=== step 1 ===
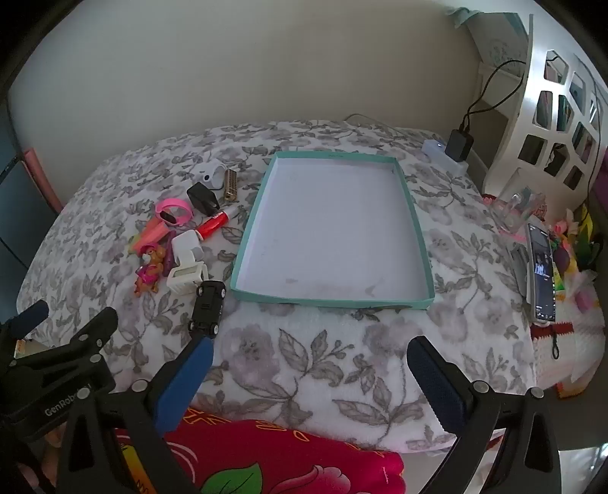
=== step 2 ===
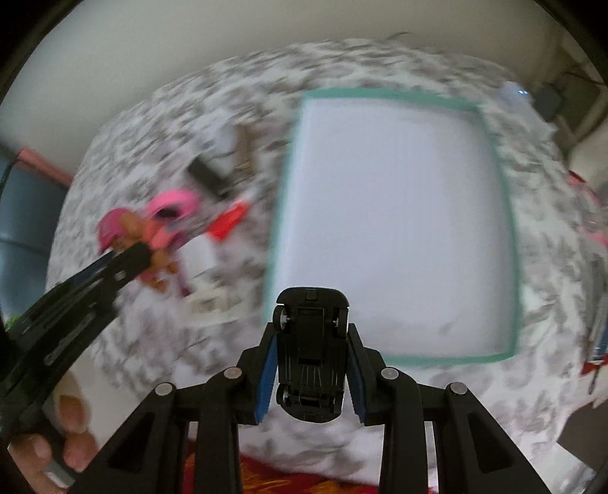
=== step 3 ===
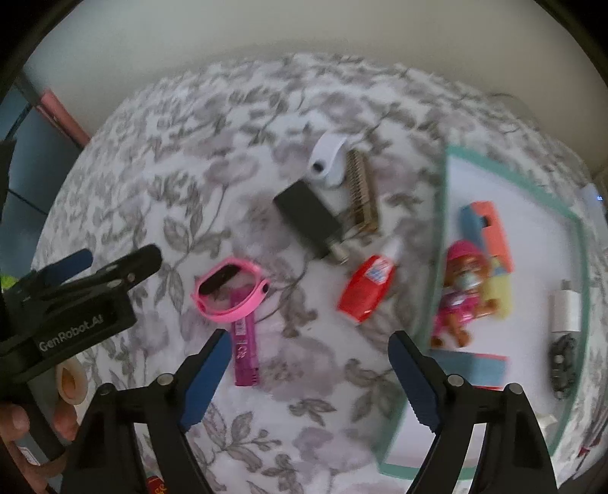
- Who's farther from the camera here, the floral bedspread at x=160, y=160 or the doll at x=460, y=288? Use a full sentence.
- Comparing the floral bedspread at x=160, y=160 with the doll at x=460, y=288, the object at greater depth is the floral bedspread.
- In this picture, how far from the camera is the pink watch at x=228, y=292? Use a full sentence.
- In this image, the depth of the pink watch at x=228, y=292 is roughly 7.7 inches.
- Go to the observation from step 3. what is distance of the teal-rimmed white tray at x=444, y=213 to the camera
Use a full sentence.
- From the lens, the teal-rimmed white tray at x=444, y=213 is about 6.5 inches away.
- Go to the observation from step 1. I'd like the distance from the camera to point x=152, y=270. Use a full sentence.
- Point x=152, y=270 appears at a camera distance of 10.8 inches.
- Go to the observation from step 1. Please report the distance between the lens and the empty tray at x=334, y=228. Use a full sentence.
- The camera is separated from the empty tray at x=334, y=228 by 12.8 inches.
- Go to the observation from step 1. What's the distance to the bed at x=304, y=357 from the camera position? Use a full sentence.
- Along the camera's viewing axis, the bed at x=304, y=357 is 9.2 inches out.
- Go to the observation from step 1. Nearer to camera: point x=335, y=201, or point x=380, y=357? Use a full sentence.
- Weighing point x=335, y=201 against point x=380, y=357 for camera distance, the nearer is point x=380, y=357.
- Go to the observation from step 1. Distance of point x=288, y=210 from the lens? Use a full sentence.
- Along the camera's viewing axis, point x=288, y=210 is 13.8 inches out.
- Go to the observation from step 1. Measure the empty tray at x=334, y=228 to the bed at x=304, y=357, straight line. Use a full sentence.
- Going straight from the empty tray at x=334, y=228 to the bed at x=304, y=357 covers 7.1 inches.
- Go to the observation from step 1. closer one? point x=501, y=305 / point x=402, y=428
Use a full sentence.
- Of point x=501, y=305 and point x=402, y=428, the shallower in depth is point x=402, y=428.
